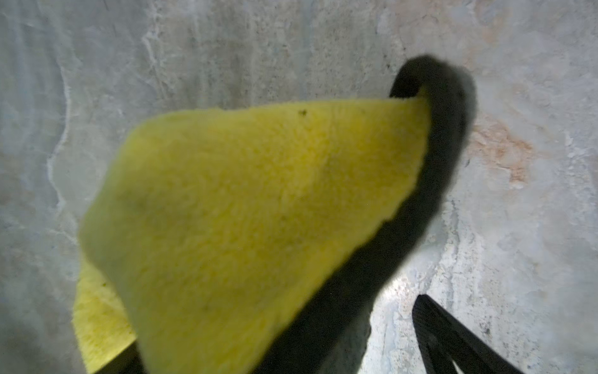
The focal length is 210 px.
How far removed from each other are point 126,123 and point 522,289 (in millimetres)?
223

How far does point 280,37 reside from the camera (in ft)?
0.332

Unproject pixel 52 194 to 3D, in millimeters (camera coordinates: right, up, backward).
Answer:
(-131, -4, -118)

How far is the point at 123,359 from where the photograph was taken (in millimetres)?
64

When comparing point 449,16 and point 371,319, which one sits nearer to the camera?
point 449,16

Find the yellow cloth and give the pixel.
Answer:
(241, 211)

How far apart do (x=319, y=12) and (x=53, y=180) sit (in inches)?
6.23

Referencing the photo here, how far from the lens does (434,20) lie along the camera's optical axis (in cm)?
9.7

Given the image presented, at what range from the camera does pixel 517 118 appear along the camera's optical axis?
101 millimetres

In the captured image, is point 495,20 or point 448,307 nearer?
point 495,20

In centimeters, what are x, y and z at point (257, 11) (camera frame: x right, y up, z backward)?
(-1.9, 7.6, -10.0)

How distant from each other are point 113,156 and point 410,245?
0.528ft

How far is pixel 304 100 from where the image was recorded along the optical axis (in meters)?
0.105

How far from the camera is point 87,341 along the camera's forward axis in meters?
0.108

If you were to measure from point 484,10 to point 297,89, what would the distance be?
0.300 feet

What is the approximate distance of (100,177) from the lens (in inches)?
4.55

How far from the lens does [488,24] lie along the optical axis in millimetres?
96
